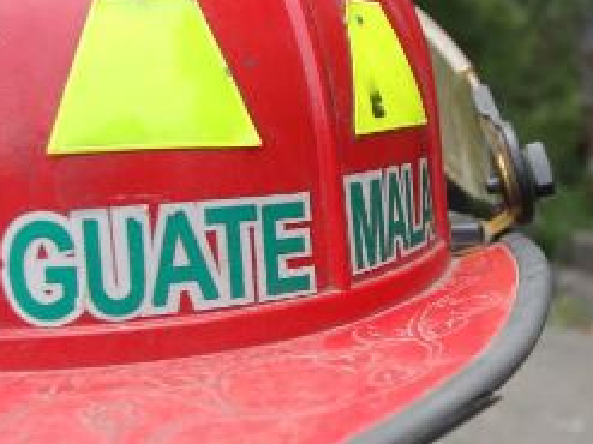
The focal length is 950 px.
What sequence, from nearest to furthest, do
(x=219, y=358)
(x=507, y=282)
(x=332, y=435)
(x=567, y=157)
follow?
(x=332, y=435) → (x=219, y=358) → (x=507, y=282) → (x=567, y=157)

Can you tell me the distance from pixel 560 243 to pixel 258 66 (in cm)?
878

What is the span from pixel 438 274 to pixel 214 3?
414 mm

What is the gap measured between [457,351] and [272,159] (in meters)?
0.26

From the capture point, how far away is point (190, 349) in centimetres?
91

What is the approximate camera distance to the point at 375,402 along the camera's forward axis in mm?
805

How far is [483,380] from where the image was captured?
32.4 inches

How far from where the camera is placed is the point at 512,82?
11.2 meters

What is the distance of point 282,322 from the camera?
3.07 ft

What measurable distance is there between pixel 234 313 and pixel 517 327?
0.28 m

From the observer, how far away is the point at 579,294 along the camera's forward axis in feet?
27.4

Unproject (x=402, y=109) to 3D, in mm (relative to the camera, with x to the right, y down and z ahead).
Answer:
(121, -127, 1075)

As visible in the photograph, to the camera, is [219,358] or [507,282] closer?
[219,358]

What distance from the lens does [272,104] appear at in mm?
941

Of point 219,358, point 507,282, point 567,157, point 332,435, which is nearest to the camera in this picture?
point 332,435

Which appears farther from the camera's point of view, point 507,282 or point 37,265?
point 507,282

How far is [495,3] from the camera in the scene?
1083 cm

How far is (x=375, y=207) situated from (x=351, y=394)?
0.26 m

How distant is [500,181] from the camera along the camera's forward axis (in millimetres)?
1339

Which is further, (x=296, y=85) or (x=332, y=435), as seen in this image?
(x=296, y=85)

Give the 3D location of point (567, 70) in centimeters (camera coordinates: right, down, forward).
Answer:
(362, -203, 1242)

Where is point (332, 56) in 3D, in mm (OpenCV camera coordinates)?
(40, -169, 992)

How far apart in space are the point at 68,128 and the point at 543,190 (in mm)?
694
